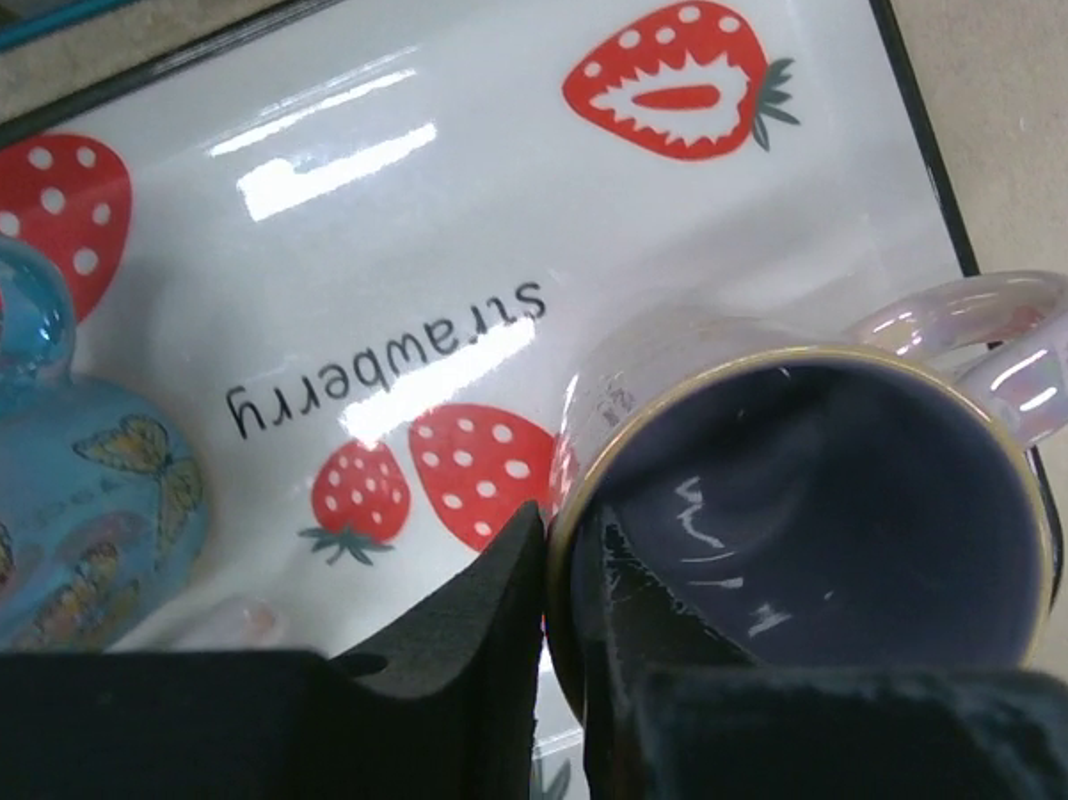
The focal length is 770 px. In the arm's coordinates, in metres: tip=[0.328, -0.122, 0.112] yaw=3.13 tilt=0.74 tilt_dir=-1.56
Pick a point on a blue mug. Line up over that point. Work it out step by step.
Blue mug: pixel (25, 498)
Where the gripper would land: (591, 430)
Gap right in the picture: about -0.126 m
Gap up in the picture: about -0.004 m
Picture right, in the arm's axes = (cos(yaw), sin(yaw)) = (cos(3.13), sin(3.13)) = (-1.000, 0.012)
Picture up, in the arm's axes = (-sin(yaw), cos(yaw)) = (-0.012, -1.000)
Move = gap right * picture right + gap up * picture up = -0.126 * (-1.000, 0.012) + (-0.004) * (-0.012, -1.000) = (0.126, 0.002) m
Target = tip + move = (0.328, -0.122) + (0.126, 0.002) = (0.454, -0.120) m
Length of the move = sqrt(0.126^2 + 0.002^2) = 0.126 m
Lined up already (within 0.02 m)? 0.126 >= 0.02, so no
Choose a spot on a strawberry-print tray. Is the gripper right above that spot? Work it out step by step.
Strawberry-print tray: pixel (518, 141)
Where the gripper would land: (591, 430)
Gap right in the picture: about -0.022 m
Gap up in the picture: about 0.089 m
Picture right, in the arm's axes = (cos(yaw), sin(yaw)) = (cos(3.13), sin(3.13)) = (-1.000, 0.012)
Picture up, in the arm's axes = (-sin(yaw), cos(yaw)) = (-0.012, -1.000)
Move = gap right * picture right + gap up * picture up = -0.022 * (-1.000, 0.012) + 0.089 * (-0.012, -1.000) = (0.021, -0.089) m
Target = tip + move = (0.328, -0.122) + (0.021, -0.089) = (0.349, -0.211) m
Length of the move = sqrt(0.021^2 + (-0.089)^2) = 0.091 m
Lined up (within 0.02 m)? 0.091 >= 0.02, so no
